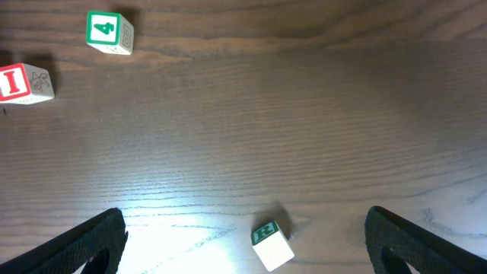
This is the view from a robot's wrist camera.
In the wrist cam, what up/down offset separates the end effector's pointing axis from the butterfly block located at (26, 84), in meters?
Around 0.022 m up, I think.
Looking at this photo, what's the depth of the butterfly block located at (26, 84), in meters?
0.220 m.
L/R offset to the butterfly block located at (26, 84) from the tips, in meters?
Approximately 0.194 m to the left.
